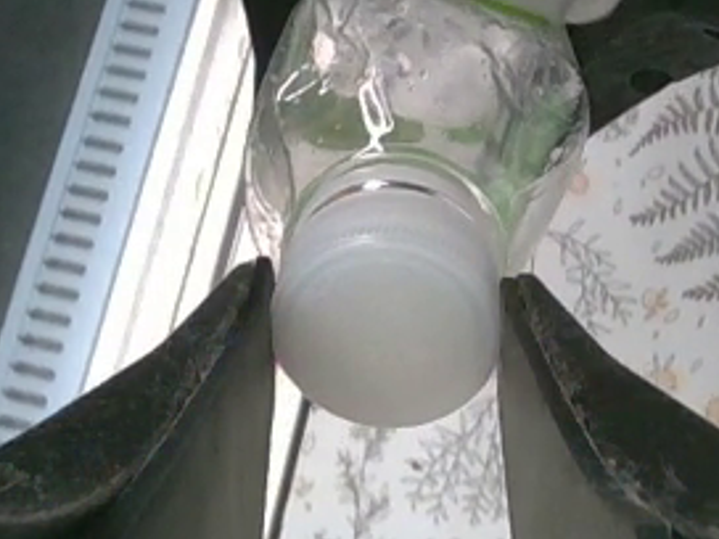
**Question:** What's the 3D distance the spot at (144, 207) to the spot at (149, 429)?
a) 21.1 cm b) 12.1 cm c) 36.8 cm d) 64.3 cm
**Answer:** c

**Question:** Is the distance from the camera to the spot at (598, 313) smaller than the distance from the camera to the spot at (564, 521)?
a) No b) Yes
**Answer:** a

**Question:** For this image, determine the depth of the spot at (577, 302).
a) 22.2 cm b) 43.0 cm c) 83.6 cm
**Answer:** b

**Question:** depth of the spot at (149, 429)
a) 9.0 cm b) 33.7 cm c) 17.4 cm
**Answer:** a

